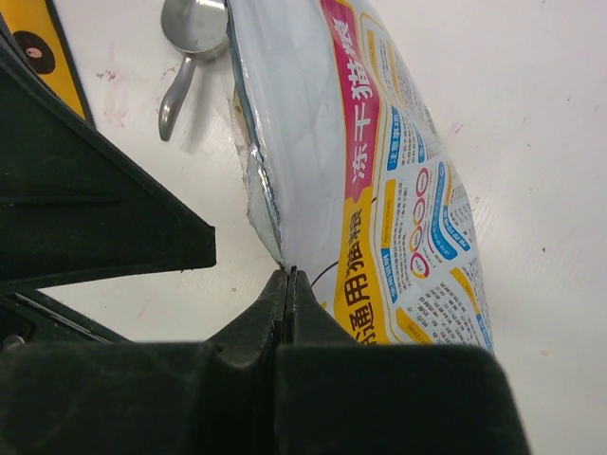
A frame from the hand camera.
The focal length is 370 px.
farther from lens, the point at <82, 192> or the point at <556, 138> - the point at <556, 138>
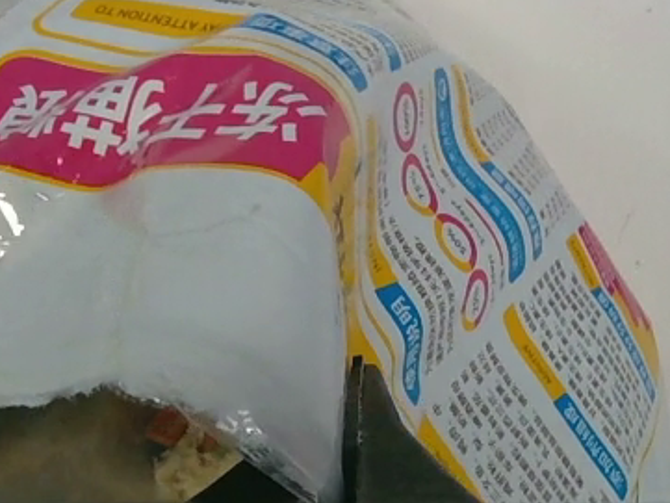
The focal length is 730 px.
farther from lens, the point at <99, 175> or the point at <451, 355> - the point at <451, 355>
